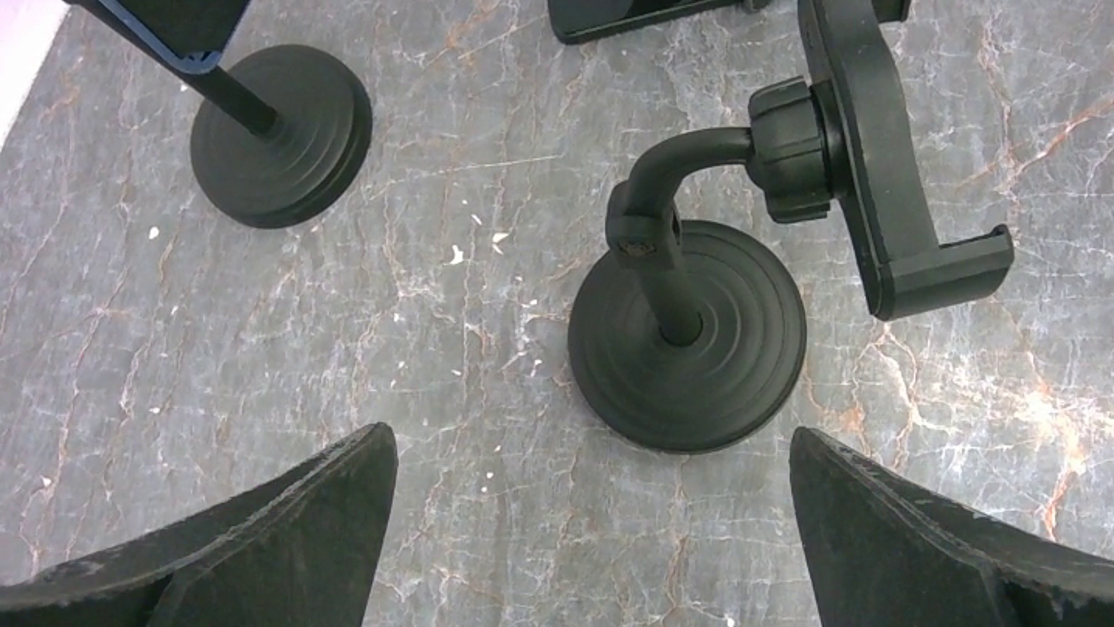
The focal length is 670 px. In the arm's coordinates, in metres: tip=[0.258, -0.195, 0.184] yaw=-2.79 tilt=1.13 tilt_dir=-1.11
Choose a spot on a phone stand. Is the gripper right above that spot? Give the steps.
Phone stand: pixel (689, 351)
Where the gripper would land: (687, 482)
Error right in the picture ~ 0.006 m
Error up in the picture ~ 0.059 m
Picture right, in the arm's axes = (cos(yaw), sin(yaw)) = (cos(-2.79), sin(-2.79)) = (-0.939, -0.344)
Picture up, in the arm's axes = (-sin(yaw), cos(yaw)) = (0.344, -0.939)
Move = error right * picture right + error up * picture up = 0.006 * (-0.939, -0.344) + 0.059 * (0.344, -0.939) = (0.015, -0.057) m
New position = tip + move = (0.258, -0.195) + (0.015, -0.057) = (0.273, -0.252) m
Length of the move = sqrt(0.015**2 + (-0.057)**2) = 0.059 m
Lined up (within 0.02 m)? 0.059 >= 0.02, so no
